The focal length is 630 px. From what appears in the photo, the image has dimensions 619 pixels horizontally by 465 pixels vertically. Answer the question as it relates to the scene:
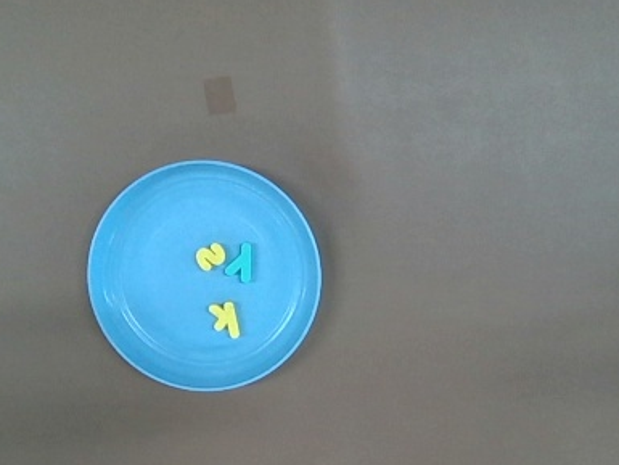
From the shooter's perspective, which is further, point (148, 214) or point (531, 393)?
point (531, 393)

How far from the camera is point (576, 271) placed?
1.855ft

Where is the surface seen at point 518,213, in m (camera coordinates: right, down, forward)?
(0.184, -0.016, 0.560)

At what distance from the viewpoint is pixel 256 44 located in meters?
0.54

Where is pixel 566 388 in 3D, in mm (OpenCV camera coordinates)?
(238, 145, 572)

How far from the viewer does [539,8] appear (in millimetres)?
549

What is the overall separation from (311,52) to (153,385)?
0.32 metres

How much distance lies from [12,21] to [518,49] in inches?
16.77

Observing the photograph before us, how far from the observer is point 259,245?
0.54m

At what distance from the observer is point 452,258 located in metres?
0.56

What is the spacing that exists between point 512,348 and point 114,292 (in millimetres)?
360

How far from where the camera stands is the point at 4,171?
53.5cm

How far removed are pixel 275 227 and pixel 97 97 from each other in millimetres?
187

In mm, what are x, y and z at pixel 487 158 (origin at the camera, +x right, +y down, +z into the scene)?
(154, -63, 555)

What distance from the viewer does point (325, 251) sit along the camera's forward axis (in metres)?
0.55

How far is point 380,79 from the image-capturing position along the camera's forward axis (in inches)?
21.51

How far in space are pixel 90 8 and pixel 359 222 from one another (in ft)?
0.94

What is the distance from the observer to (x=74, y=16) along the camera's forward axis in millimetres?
531

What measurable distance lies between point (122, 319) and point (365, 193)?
0.24m
